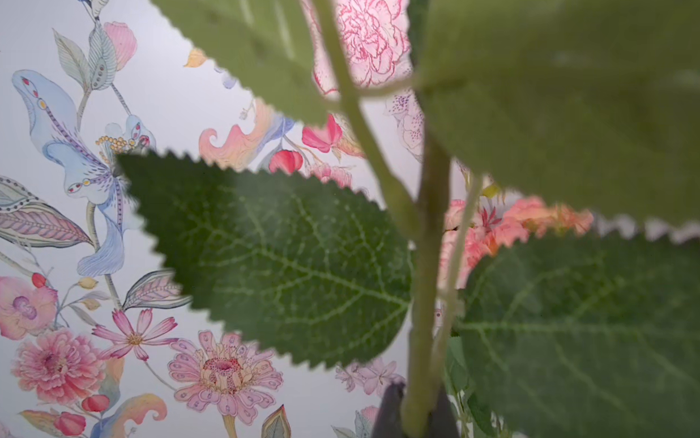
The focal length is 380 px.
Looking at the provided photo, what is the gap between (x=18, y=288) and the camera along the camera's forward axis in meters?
0.56

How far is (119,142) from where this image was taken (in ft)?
1.58

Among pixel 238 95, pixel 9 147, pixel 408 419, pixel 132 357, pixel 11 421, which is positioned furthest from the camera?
pixel 11 421

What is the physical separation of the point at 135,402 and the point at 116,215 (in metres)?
0.26

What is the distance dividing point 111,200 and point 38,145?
0.09 m

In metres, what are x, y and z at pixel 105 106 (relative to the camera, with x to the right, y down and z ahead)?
(-0.271, -0.120, 0.472)

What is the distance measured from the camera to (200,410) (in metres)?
0.59

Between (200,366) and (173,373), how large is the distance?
4.0 cm

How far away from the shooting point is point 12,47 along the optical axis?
18.19 inches

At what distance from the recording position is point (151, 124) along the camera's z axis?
1.552 feet

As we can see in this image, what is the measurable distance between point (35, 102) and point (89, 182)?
0.311 feet

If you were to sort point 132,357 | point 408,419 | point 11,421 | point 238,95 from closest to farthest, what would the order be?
point 408,419 → point 238,95 → point 132,357 → point 11,421

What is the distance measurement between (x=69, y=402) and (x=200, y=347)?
0.20 m

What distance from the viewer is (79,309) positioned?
21.93 inches

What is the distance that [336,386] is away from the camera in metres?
0.56

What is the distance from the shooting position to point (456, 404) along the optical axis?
307 mm

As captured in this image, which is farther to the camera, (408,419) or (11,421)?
(11,421)

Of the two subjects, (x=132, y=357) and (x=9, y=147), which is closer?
(x=9, y=147)

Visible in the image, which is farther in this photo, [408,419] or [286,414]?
[286,414]

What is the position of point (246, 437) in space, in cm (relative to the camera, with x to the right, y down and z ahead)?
(-14.3, 29.2, 60.0)

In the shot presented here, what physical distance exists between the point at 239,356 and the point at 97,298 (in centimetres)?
18.9

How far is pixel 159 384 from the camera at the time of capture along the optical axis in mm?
582

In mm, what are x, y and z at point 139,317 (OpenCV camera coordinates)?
(-267, 117, 552)
